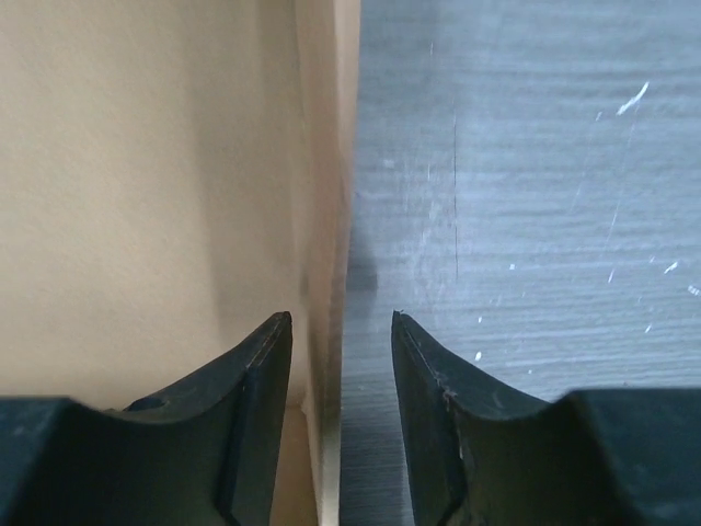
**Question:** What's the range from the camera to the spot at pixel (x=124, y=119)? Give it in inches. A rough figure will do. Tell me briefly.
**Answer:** In this image, the depth of the spot at pixel (x=124, y=119) is roughly 5 in.

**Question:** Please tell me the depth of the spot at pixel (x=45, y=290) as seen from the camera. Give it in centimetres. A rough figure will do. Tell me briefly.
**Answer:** The spot at pixel (x=45, y=290) lies at roughly 16 cm from the camera.

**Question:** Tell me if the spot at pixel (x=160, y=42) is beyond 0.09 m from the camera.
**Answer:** Yes

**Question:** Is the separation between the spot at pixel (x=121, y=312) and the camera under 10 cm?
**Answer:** No

